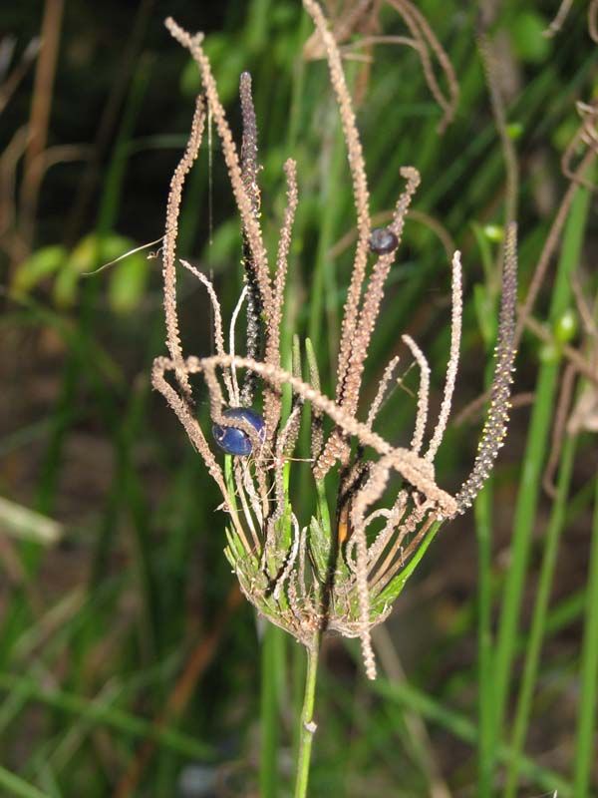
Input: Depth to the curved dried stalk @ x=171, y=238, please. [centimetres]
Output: 18.9
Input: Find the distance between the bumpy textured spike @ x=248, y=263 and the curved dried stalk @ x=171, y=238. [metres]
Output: 0.014
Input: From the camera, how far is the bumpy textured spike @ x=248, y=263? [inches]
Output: 7.8
